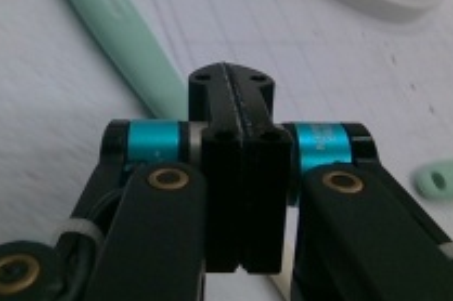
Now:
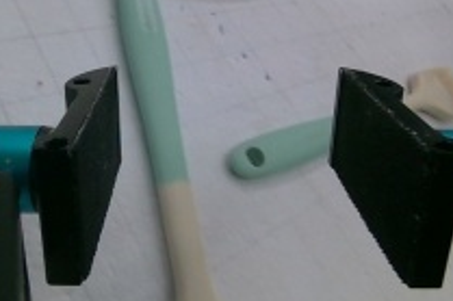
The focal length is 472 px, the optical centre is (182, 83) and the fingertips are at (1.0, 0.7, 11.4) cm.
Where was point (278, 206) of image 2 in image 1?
[452, 228]
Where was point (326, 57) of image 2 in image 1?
out of view
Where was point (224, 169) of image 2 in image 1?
[412, 187]
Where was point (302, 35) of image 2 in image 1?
out of view
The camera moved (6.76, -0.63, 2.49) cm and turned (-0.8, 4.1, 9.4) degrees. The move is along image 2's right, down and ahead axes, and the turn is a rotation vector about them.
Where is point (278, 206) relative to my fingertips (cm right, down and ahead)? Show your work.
Match in image 1: (452, 228)
Lens distortion: small
Corrected for the turn = (452, 228) rotated by (0.8, -4.1, -9.4) degrees = (427, 174)
Parallax in x = 427 - 278 = 149 px
Pixels from centre = 427 - 182 = 245 px
Depth = (focal length · move right - pixels from centre · move ahead) / parallax = (472 · 6.76 - 245 · 2.49) / 149 = (3190.72 - 610.05) / 149 = 2580.67 / 149 = 17.3 cm
Right of the camera = (x - centre x) · depth / focal length = (278 - 182) · 17.3 / 472 = 3.5 cm
Down from the camera = (y - centre y) · depth / focal length = (206 - 83) · 17.3 / 472 = 4.5 cm
From the fingertips = (right, down, depth) - fingertips = (3.5, 4.5, 17.3) - (1.0, 0.7, 11.4) = (2.5, 3.8, 5.9) cm
If I closed now, would that point be between the fingertips? no
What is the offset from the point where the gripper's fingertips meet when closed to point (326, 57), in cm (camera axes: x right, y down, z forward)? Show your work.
Match in image 1: out of view, so can't triangulate
Depth by eye ≈ 24.7 cm
Right of the camera = (x - centre x) · depth / focal length = (326 - 182) · 24.7 / 472 = 7.5 cm
Down from the camera = (y - centre y) · depth / focal length = (57 - 83) · 24.7 / 472 = -1.4 cm
From the fingertips = (right, down, depth) - fingertips = (7.5, -1.4, 24.7) - (1.0, 0.7, 11.4) = (6.5, -2.1, 13.3) cm
If I closed now, would that point be between the fingertips? no
